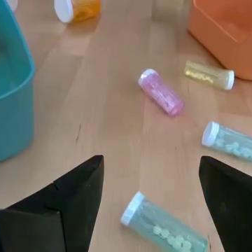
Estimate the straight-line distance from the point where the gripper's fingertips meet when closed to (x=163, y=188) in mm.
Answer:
114

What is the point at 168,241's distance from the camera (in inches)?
6.53

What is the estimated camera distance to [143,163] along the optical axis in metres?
0.23

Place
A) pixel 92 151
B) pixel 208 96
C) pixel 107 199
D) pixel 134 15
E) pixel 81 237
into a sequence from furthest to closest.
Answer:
pixel 134 15 → pixel 208 96 → pixel 92 151 → pixel 107 199 → pixel 81 237

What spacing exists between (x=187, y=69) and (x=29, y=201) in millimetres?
319

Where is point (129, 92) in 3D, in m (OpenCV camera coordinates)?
(0.004, -0.044, 0.301)

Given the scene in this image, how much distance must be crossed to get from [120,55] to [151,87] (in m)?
0.10

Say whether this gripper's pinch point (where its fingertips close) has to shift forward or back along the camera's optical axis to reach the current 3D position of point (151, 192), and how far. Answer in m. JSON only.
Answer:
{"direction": "forward", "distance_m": 0.101}

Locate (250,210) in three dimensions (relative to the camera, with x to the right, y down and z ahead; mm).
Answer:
(37, 25, 66)

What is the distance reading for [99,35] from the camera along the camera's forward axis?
1.288 ft

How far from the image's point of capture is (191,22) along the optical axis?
41.9 centimetres

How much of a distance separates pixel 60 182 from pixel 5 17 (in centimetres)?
25.4

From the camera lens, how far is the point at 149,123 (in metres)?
0.27

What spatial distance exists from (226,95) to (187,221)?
0.660 feet

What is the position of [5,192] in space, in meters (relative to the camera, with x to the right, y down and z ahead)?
(-0.103, 0.056, 0.193)

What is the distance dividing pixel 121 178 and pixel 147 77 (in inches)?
5.39

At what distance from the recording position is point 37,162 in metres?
0.22

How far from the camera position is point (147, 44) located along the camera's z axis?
0.39 metres

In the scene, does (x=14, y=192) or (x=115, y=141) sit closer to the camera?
(x=14, y=192)

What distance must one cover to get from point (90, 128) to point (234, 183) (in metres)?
0.19

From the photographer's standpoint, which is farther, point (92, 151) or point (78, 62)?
point (78, 62)

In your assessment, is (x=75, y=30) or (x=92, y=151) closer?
(x=92, y=151)

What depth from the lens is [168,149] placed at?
0.806 feet

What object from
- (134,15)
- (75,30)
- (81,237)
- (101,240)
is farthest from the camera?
(134,15)

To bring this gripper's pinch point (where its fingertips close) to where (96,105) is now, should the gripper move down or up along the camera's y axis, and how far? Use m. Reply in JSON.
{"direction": "up", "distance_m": 0.044}

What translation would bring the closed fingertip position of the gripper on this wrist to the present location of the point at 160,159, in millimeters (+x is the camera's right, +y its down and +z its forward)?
(23, 15, 126)

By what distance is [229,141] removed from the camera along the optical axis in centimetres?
24.1
